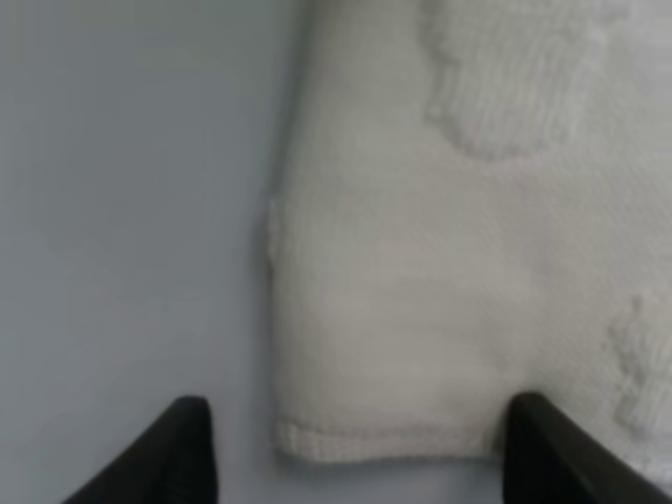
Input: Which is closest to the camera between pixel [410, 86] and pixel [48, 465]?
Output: pixel [410, 86]
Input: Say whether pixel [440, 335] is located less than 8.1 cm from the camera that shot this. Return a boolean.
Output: false
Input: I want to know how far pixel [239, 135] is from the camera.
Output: 9.9 cm
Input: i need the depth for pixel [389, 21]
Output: 9.1 cm
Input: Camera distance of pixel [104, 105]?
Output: 9.9 cm
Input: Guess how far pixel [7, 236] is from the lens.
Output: 10.6 cm
